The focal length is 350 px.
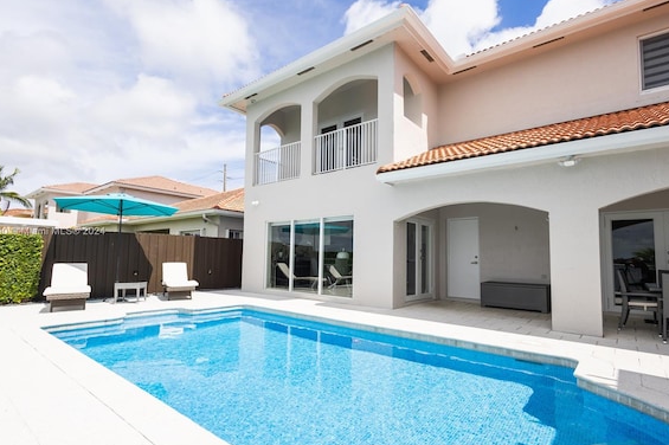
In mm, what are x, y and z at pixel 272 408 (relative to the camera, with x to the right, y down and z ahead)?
(-797, 2411, 4464)

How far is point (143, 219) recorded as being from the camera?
22.0 metres

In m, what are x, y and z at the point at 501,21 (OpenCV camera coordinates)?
(6.04, -7.25, 12.98)

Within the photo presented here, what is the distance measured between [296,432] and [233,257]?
13.1 m

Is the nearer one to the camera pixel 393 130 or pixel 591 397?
pixel 591 397

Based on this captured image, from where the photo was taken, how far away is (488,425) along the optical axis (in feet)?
13.4

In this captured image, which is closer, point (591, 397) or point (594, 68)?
point (591, 397)

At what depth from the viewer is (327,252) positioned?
12.3m

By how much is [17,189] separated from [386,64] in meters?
46.4

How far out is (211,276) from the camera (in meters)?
15.4

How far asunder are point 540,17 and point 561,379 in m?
12.0

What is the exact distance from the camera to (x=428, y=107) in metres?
12.7

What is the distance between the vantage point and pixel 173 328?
8.96 meters

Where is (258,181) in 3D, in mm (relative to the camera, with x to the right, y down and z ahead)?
(-3236, -1718, 14997)

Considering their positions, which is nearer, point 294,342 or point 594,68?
point 294,342

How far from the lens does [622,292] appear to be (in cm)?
775

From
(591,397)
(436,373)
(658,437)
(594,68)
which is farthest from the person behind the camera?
(594,68)

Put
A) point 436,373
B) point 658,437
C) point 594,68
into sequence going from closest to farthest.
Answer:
point 658,437 < point 436,373 < point 594,68

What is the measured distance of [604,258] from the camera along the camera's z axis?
10.4 metres

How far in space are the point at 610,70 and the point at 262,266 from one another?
13.1 metres

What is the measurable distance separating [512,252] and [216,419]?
1039 centimetres

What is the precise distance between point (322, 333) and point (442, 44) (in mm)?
9645

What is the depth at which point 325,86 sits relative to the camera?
12.6 meters
